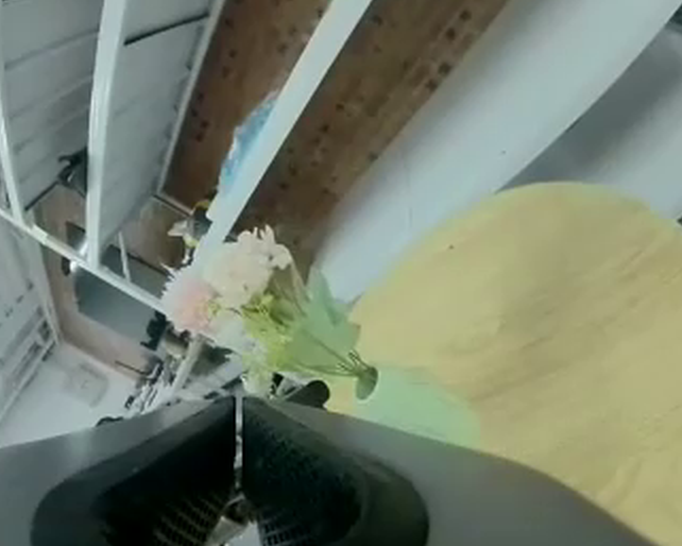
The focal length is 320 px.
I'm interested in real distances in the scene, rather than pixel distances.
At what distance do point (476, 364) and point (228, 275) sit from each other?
0.27m

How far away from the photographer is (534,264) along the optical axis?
0.34m

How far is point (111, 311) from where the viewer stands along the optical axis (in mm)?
1925

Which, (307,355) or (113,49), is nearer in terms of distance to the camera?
(307,355)

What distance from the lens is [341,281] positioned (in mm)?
1001

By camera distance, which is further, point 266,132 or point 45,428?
point 45,428

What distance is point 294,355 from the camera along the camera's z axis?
22.7cm

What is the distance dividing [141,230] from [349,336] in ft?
5.47

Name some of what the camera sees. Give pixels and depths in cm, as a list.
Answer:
- flowers [239,285]: 20.7 cm
- vase [413,396]: 25.9 cm

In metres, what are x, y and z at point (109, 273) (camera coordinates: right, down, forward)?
(-0.995, 0.013, 1.154)

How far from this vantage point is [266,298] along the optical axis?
0.21m

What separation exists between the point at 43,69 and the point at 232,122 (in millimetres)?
798

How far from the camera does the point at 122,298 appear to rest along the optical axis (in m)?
1.79

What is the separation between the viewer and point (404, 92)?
3.673 feet

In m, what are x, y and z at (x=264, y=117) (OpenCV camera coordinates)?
(-0.178, -0.395, 0.744)

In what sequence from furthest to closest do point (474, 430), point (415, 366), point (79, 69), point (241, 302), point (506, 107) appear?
point (79, 69) > point (506, 107) > point (415, 366) > point (474, 430) > point (241, 302)

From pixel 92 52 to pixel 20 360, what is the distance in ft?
15.50

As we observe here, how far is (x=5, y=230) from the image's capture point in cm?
197.1
